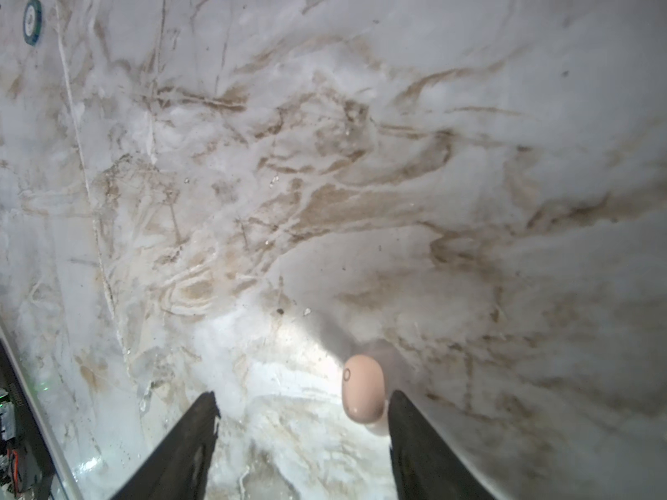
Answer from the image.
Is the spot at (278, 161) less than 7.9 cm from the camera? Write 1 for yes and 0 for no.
0
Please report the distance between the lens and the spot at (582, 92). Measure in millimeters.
87 mm.
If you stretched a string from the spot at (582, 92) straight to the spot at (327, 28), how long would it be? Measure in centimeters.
9.1 cm.
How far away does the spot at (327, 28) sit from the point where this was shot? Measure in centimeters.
11.8 cm.
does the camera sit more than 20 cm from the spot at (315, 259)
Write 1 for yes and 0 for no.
0
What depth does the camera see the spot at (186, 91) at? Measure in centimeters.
15.5 cm.
